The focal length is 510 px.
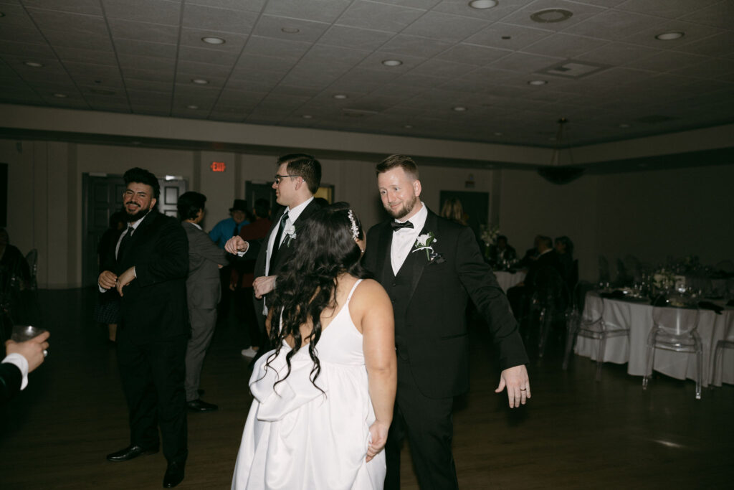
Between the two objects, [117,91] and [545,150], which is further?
[545,150]

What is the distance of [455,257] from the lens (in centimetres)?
237

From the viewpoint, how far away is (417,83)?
22.1 ft

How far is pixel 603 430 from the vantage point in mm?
3967

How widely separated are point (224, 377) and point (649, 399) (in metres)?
4.12

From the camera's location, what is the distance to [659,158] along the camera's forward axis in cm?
1046

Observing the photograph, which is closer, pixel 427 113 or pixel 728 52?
pixel 728 52

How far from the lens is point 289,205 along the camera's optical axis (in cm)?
278

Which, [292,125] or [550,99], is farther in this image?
[292,125]

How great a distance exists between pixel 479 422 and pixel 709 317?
9.71 feet

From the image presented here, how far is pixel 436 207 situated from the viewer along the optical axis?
537 inches

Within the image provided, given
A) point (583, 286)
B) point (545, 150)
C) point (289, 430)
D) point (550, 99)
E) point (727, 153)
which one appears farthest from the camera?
point (545, 150)

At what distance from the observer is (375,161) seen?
1243 cm

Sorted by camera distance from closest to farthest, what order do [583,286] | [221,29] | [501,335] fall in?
[501,335]
[221,29]
[583,286]

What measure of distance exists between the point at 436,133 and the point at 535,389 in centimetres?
667

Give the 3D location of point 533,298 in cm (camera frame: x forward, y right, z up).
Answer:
(702, 230, -73)

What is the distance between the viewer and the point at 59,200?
10664mm

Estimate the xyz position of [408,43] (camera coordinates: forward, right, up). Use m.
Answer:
(5.20, 0.42, 2.06)

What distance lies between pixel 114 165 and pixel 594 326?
33.0ft

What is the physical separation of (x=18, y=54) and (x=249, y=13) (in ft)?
10.5

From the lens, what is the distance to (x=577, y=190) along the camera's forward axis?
47.7 ft

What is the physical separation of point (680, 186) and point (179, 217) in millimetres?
12208

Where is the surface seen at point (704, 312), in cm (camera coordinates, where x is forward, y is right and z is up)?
(522, 347, -69)
